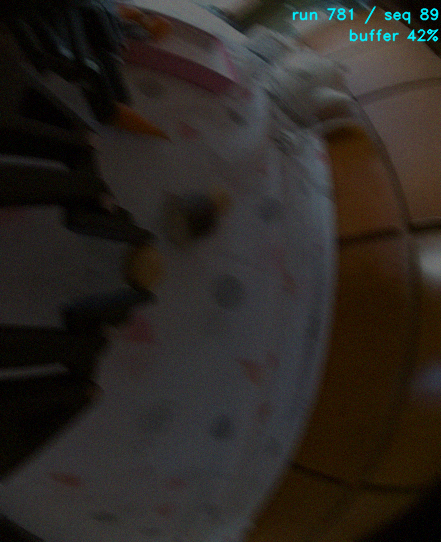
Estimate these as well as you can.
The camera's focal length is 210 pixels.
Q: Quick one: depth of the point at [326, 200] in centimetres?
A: 28.8 cm
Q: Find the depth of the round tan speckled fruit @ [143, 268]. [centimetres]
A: 10.7 cm
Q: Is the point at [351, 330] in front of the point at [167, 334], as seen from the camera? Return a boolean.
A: false
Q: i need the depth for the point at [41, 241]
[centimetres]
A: 10.2 cm
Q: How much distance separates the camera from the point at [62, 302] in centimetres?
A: 10.8 cm
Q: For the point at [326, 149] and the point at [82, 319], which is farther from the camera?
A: the point at [326, 149]
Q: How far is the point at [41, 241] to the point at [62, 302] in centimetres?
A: 4.1 cm
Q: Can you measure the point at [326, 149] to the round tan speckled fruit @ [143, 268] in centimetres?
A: 45.9 cm
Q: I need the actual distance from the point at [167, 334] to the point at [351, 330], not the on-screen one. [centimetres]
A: 25.5 cm
